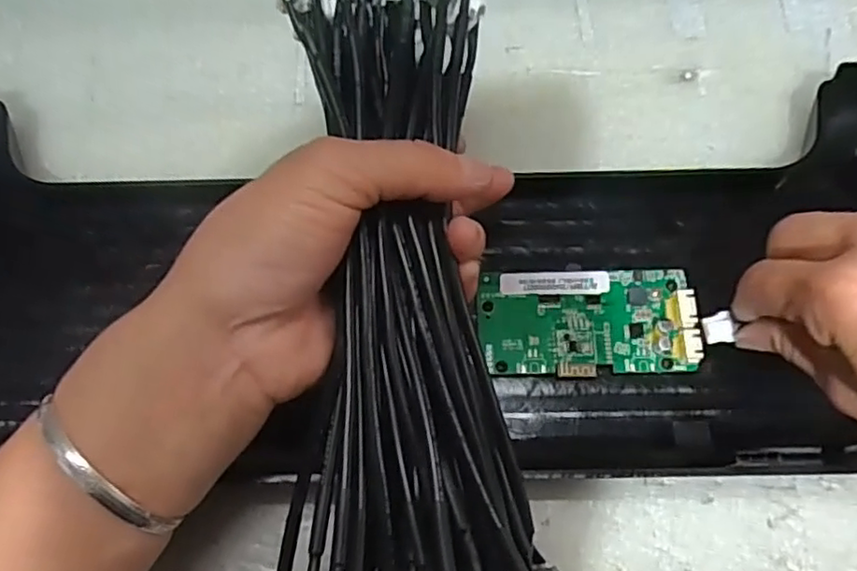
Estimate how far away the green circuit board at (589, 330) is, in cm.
28.5
